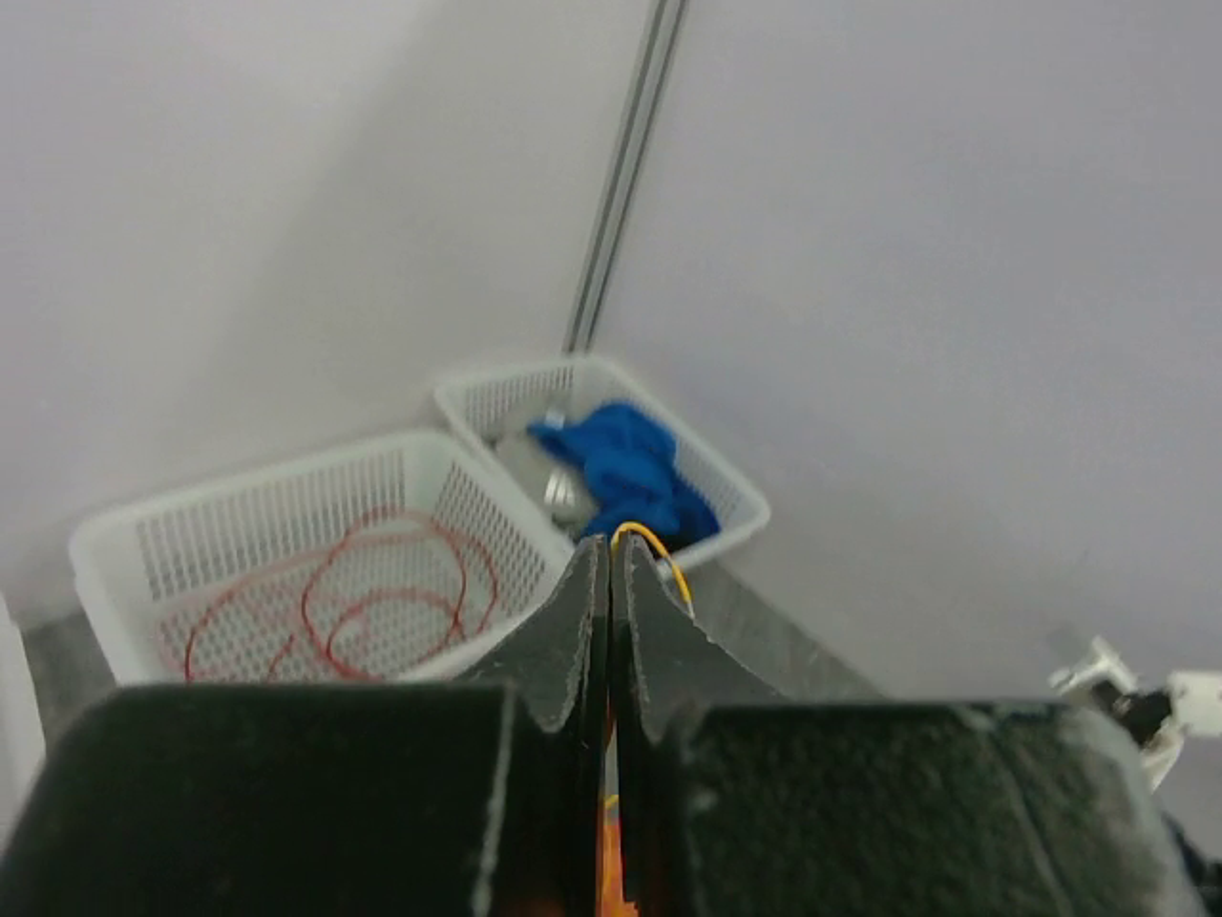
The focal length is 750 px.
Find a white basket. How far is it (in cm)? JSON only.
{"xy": [163, 562], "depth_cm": 64.5}
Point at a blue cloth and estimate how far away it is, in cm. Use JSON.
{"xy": [621, 447], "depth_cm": 83.0}
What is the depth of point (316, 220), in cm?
63.0
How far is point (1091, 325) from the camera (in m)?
0.617
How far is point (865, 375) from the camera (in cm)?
76.3
